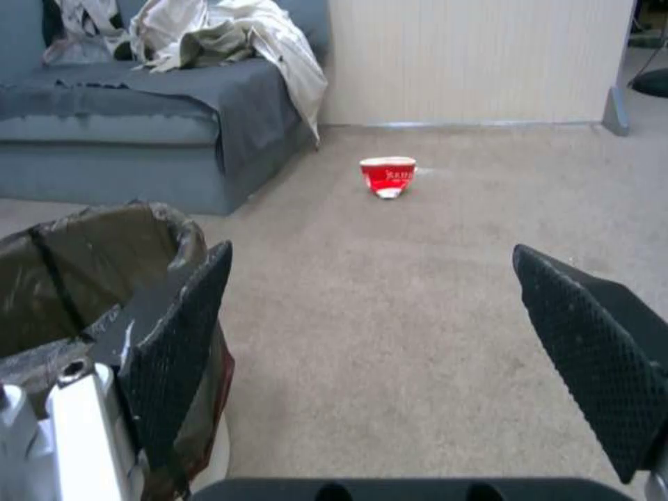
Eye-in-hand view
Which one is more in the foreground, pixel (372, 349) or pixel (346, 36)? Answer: pixel (372, 349)
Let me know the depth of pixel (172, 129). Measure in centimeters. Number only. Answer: 90.2
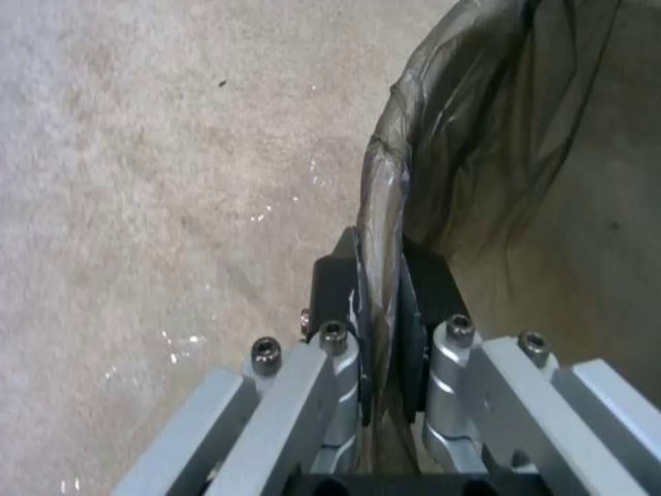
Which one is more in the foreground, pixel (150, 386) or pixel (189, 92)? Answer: pixel (150, 386)
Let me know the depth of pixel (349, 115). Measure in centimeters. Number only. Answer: 42.7
